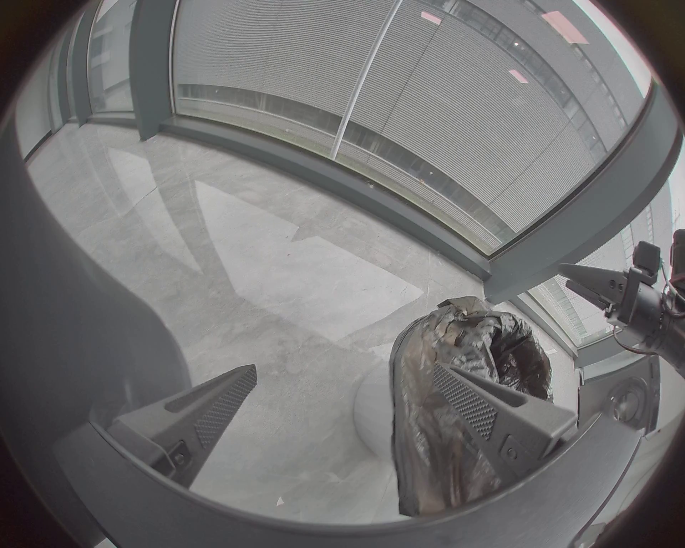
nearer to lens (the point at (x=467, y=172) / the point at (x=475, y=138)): The point at (x=475, y=138).
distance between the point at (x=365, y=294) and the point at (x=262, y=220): 279 mm.
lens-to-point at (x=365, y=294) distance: 387 mm.
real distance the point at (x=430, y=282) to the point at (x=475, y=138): 408 mm.
